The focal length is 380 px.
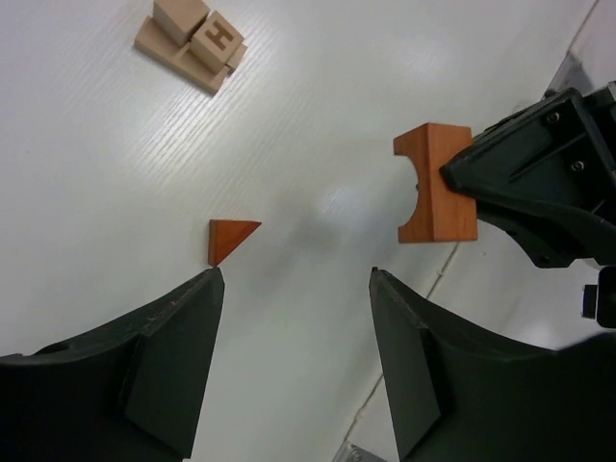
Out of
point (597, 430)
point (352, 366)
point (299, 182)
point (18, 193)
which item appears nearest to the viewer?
point (597, 430)

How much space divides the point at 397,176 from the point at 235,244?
0.678 ft

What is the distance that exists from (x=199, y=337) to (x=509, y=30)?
22.09 inches

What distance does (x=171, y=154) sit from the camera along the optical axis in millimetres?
331

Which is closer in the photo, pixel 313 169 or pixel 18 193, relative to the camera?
pixel 18 193

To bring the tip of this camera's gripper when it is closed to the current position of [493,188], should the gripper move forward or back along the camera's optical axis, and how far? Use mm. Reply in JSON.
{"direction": "forward", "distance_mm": 41}

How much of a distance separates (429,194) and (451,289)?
331mm

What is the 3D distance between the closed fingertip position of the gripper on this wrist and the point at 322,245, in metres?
0.251

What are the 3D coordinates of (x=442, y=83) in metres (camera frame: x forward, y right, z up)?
(0.451, 0.157, 0.178)

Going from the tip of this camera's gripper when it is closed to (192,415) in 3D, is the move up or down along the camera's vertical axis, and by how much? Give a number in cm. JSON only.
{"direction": "down", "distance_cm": 3.7}

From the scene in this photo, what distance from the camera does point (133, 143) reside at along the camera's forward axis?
1.043ft

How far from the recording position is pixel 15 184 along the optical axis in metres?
0.286

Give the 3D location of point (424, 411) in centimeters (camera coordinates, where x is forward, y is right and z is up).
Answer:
(8.2, 2.5, -4.0)

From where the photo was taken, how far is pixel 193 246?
34.5 centimetres

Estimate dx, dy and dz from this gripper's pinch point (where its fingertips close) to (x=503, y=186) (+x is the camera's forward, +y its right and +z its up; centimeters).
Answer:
(4.3, 10.5, 4.2)

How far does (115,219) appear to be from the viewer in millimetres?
317

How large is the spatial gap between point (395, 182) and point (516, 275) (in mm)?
246

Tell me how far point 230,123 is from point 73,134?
0.128 metres

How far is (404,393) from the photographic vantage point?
3.92 inches

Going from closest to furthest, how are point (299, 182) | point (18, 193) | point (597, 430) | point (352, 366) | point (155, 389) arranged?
point (597, 430), point (155, 389), point (18, 193), point (299, 182), point (352, 366)

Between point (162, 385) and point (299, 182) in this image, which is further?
point (299, 182)

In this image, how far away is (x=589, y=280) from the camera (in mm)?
606

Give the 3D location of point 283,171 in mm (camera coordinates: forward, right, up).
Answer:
(375, -28, 59)

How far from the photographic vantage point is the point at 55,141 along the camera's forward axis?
295 millimetres

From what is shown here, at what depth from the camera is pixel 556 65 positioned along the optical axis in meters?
0.534

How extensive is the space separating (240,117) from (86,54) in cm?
13.1
